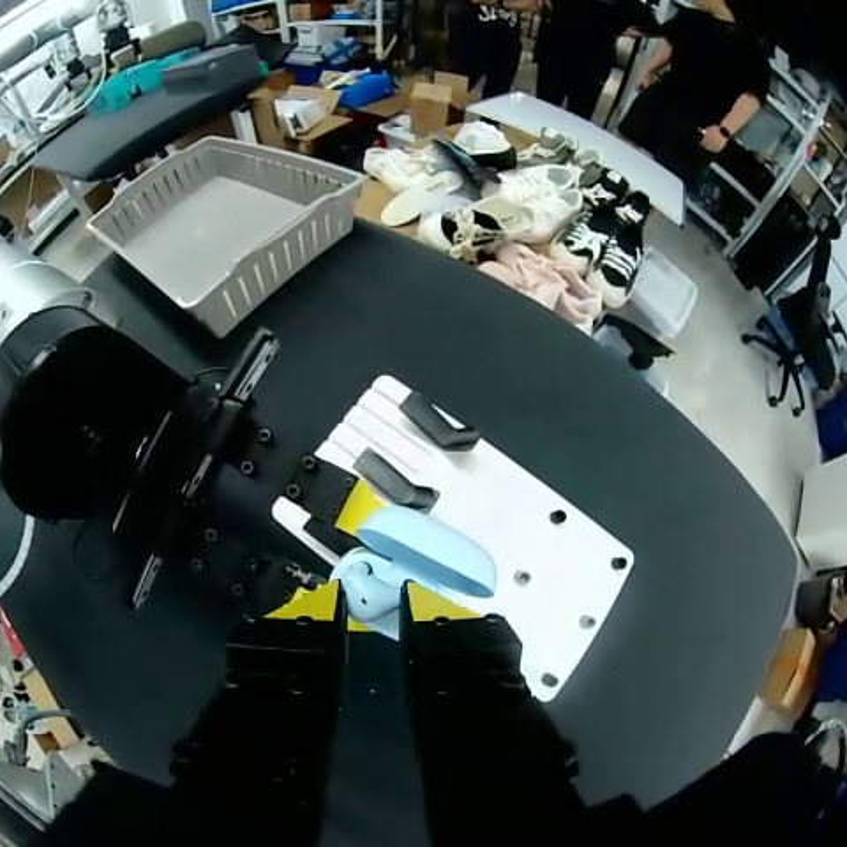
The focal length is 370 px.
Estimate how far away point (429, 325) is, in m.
0.362
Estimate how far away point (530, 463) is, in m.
0.316
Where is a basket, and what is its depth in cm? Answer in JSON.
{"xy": [263, 267], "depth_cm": 33.3}
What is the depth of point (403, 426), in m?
0.320
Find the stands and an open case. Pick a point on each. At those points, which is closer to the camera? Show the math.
Stands: pixel (433, 424), depth ≈ 29.7 cm
Open case: pixel (399, 562), depth ≈ 11.4 cm
Compare the depths: 11.4 < 29.7
Closer: open case
